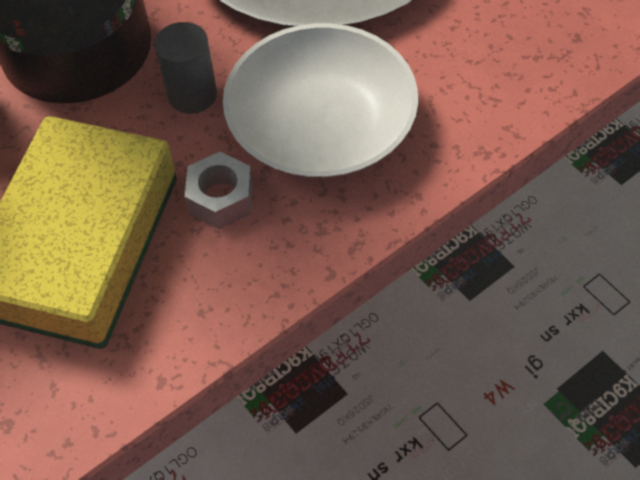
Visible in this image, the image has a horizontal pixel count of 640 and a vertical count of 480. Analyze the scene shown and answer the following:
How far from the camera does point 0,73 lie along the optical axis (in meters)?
0.565

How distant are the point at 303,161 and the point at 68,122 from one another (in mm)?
122

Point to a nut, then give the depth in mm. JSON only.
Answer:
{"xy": [212, 176], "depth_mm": 514}

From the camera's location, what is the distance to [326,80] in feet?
1.807

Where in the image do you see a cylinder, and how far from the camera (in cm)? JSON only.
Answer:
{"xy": [186, 67], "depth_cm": 51.4}

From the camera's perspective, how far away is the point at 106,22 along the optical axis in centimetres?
51.6

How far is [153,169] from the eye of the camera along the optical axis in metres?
0.488

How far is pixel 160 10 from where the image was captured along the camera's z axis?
1.926ft

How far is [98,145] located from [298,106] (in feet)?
0.369

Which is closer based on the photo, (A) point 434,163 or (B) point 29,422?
(B) point 29,422

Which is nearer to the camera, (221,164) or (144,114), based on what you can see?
(221,164)

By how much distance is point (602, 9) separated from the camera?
22.76 inches

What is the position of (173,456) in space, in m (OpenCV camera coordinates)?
(-0.169, 0.250, 1.140)

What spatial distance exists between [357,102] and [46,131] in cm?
16.6

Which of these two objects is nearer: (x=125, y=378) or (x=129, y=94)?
(x=125, y=378)

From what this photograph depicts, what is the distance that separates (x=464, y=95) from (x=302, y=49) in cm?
9.3

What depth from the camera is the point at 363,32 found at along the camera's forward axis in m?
0.543

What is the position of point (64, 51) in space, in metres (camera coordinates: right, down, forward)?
(-0.134, -0.098, 0.517)

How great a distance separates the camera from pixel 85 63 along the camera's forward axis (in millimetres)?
529
